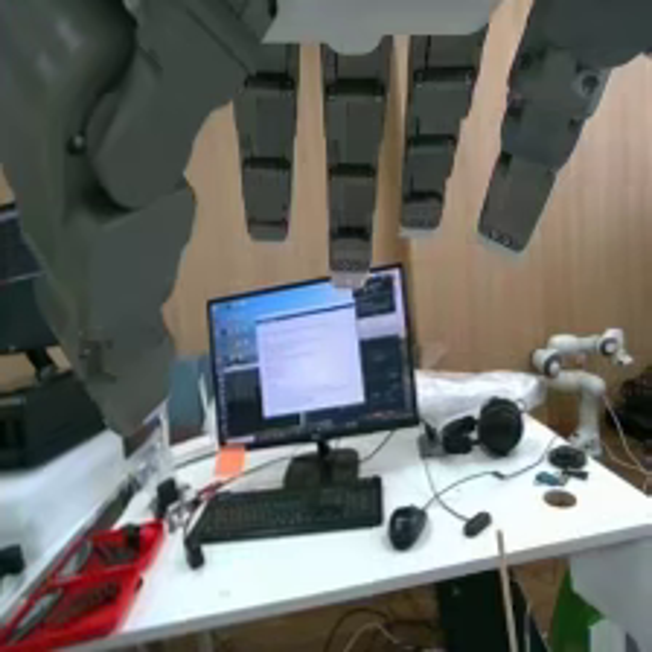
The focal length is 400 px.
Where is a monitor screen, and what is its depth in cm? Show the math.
Location: (309, 365)
Endpoints: (217, 377), (409, 345)
Apparent size = sqrt((409 - 217)^2 + (377 - 345)^2) = 195 px
Real size ≈ 52.6 cm
Distance = focal length * real size / apparent size = 400 * 52.6 / 195 = 107.9 cm
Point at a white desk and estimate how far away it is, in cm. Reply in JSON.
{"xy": [269, 583], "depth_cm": 73.8}
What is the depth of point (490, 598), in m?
1.019
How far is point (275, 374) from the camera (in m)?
1.081
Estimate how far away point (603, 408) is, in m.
2.859
